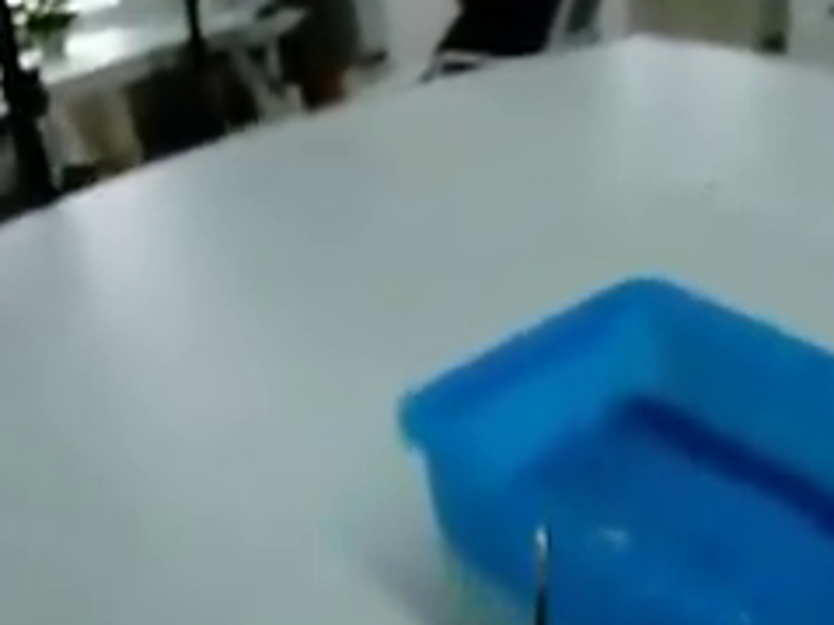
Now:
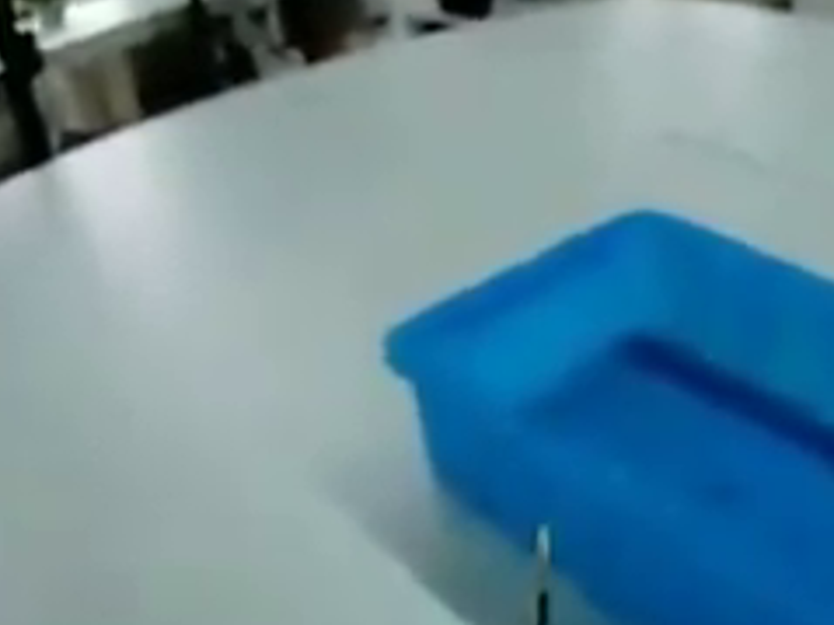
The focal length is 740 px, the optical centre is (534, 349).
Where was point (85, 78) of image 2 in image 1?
[86, 111]
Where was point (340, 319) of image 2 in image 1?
[348, 377]
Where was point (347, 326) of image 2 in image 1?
[355, 385]
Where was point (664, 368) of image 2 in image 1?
[660, 429]
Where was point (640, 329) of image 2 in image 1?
[637, 392]
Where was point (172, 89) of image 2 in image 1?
[173, 122]
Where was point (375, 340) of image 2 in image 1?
[388, 407]
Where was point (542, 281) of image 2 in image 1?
[544, 350]
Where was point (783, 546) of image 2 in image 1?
[771, 601]
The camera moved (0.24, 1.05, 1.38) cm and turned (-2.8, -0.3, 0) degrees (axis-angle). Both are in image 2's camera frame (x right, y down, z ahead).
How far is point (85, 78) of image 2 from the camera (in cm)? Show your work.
Match in image 1: (86, 111)
Lens distortion: too large to triangulate
Depth by eye ~ 239.3 cm
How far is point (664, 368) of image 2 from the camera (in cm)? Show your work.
Match in image 1: (660, 429)
Lens distortion: small
With the camera's turn undone = (660, 429) rotated by (2.8, 0.3, 0) degrees = (663, 393)
Disparity in y = 393 - 368 = 25 px
Pixels from centre = 393 - 349 = 44 px
Depth = (focal length * move down - pixels from centre * move ahead) / disparity = (740 * 1.05 - 44 * 1.38) / 25 = (777 - 60.72) / 25 = 716.28 / 25 = 28.7 cm
